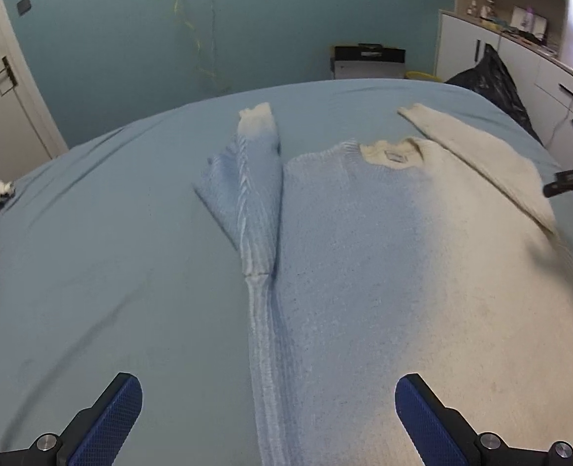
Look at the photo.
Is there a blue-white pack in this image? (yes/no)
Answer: no
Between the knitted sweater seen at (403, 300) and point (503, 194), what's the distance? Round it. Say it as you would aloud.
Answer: thirty-four centimetres
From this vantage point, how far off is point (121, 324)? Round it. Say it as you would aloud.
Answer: thirty-five centimetres
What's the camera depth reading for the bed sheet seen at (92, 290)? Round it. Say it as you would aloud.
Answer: forty centimetres
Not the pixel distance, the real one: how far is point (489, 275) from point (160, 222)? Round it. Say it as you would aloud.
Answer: fifty-two centimetres
